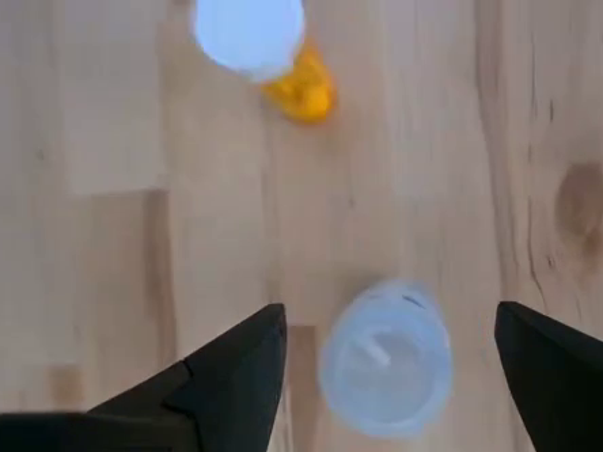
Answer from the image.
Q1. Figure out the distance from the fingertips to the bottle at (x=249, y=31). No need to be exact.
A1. About 3 in straight-line.

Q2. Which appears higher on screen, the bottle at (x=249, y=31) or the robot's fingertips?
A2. The bottle at (x=249, y=31) is higher in the image.

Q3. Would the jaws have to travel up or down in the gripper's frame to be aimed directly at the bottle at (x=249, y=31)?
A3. Move up.

